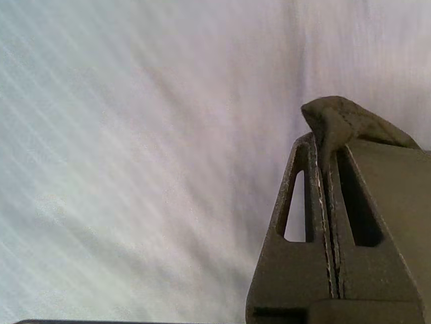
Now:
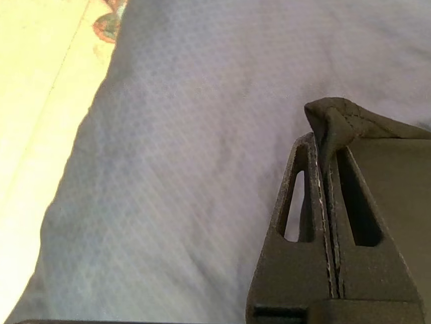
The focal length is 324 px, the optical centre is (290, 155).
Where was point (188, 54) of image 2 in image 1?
out of view
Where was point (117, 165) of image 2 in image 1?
out of view
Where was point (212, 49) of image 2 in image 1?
out of view
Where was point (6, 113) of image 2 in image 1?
out of view
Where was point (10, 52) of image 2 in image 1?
out of view
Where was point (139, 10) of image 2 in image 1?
out of view
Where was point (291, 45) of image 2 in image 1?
out of view
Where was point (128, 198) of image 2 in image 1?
out of view
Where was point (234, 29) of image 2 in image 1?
out of view
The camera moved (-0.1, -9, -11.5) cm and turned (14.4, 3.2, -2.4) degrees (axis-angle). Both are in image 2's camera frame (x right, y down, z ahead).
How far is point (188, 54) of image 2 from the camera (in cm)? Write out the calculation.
Same point in image 1: out of view, so can't triangulate
Depth by eye: about 25.4 cm
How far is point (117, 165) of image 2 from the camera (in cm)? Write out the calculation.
Same point in image 1: out of view, so can't triangulate
Depth by eye: about 24.3 cm
